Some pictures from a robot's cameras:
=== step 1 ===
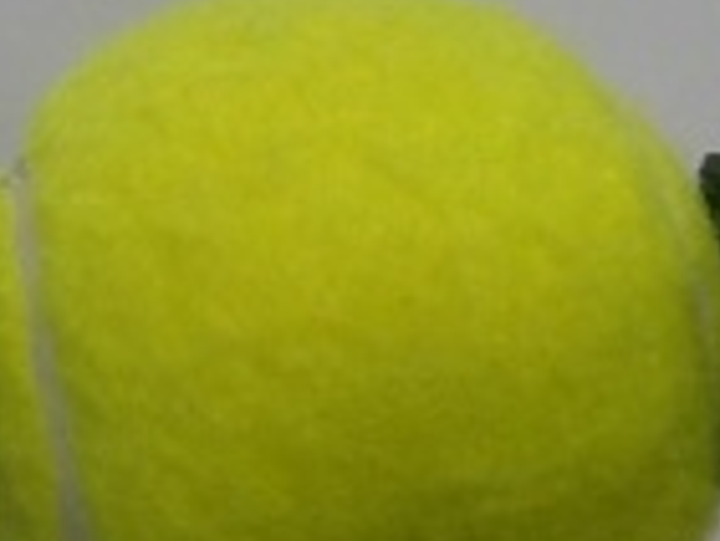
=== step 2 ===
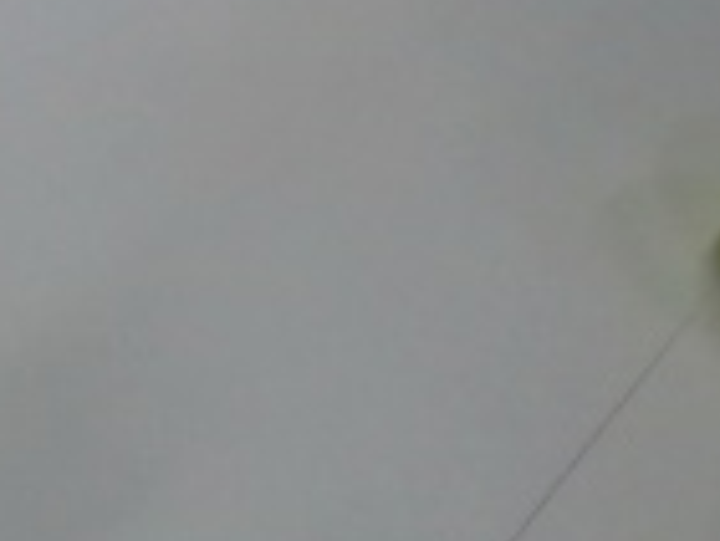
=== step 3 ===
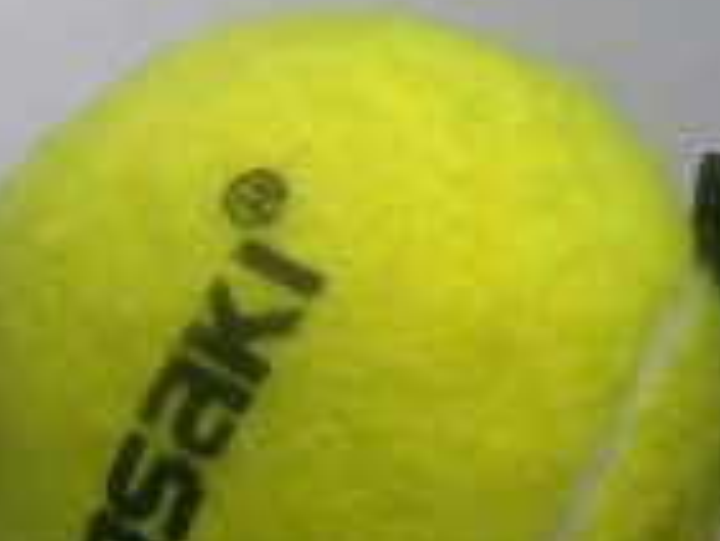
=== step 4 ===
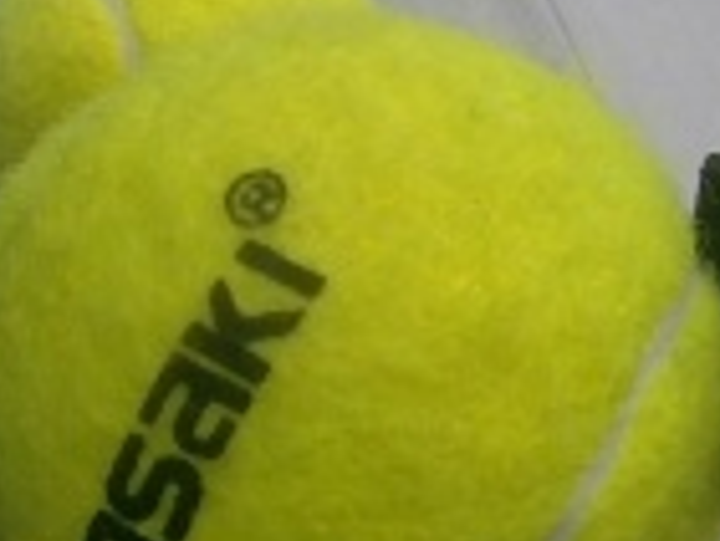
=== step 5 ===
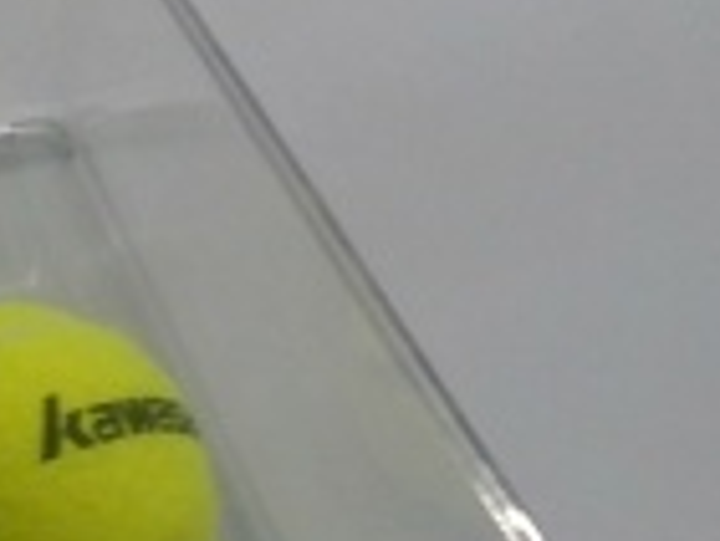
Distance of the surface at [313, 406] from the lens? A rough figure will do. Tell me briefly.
Maybe 23 centimetres.
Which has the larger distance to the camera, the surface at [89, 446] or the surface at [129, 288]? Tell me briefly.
The more distant is the surface at [129, 288].
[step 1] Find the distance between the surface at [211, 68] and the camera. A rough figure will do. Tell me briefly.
That's 7 centimetres.
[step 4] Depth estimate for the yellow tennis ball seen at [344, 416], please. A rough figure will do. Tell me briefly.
Around 6 centimetres.
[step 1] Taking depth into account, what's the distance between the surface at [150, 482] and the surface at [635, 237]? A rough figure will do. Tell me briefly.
Roughly 3 centimetres.
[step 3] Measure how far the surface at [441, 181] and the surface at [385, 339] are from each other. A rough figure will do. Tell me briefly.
Estimated: 1 centimetre.
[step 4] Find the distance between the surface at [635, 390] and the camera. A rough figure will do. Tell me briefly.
I'd estimate 7 centimetres.
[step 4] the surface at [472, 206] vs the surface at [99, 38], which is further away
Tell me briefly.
The surface at [99, 38].
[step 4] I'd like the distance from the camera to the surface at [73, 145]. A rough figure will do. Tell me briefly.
Around 7 centimetres.
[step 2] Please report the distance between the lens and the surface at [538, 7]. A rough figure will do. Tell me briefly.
Close to 40 centimetres.
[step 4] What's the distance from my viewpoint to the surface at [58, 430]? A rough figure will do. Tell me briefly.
Looks like 6 centimetres.
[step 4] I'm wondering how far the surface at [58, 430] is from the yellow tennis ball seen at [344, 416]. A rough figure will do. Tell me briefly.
approx 2 centimetres
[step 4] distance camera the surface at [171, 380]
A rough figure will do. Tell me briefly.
It's roughly 6 centimetres from the lens.
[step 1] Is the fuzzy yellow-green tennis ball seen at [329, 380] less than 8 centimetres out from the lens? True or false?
True
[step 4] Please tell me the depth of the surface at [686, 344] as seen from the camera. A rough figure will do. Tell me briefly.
7 centimetres or so.
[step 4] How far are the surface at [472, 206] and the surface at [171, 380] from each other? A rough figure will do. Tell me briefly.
Somewhere around 2 centimetres.
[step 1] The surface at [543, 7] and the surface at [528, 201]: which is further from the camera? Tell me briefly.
That would be the surface at [543, 7].
